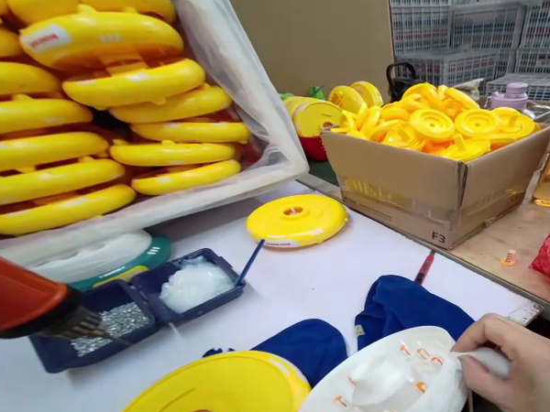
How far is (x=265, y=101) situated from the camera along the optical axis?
0.611m

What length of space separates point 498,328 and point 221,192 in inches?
20.73

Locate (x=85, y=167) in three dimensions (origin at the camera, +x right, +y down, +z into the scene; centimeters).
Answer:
(-25.3, -6.1, 61.1)

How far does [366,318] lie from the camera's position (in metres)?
0.334

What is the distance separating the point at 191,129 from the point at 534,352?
2.115 feet

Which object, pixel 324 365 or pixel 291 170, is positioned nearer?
pixel 324 365

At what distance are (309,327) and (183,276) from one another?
0.219 m

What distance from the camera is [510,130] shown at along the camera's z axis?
1.178 feet

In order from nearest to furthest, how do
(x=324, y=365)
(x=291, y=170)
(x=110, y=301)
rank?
(x=324, y=365) < (x=110, y=301) < (x=291, y=170)

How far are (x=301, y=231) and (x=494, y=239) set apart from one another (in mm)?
342

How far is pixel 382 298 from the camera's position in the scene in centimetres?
33.5

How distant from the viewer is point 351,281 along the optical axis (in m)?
0.427

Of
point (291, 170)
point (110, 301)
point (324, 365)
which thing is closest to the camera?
point (324, 365)

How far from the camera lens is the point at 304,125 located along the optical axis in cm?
88.1

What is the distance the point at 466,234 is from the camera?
0.403 meters

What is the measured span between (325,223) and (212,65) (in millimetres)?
362

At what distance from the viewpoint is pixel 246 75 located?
1.961ft

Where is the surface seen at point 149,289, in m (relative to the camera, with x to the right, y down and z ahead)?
(-0.167, 0.160, 0.497)

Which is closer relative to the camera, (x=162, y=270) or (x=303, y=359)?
(x=303, y=359)

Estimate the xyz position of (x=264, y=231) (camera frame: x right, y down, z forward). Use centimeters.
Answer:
(-1.9, 6.1, 56.7)

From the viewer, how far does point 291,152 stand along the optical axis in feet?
2.098

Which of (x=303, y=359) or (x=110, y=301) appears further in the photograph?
(x=110, y=301)

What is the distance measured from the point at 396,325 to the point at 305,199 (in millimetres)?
380
